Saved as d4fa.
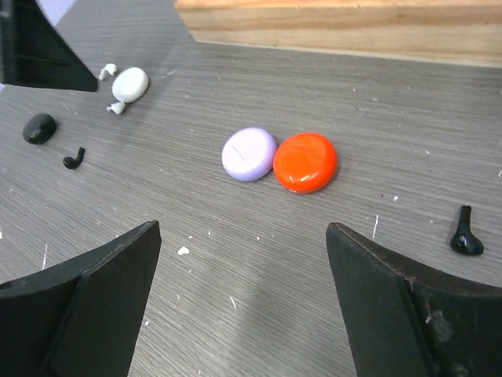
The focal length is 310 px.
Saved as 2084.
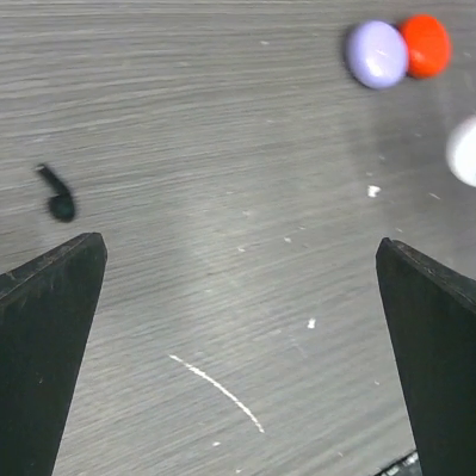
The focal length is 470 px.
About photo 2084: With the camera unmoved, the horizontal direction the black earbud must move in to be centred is right.
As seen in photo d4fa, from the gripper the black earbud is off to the right.
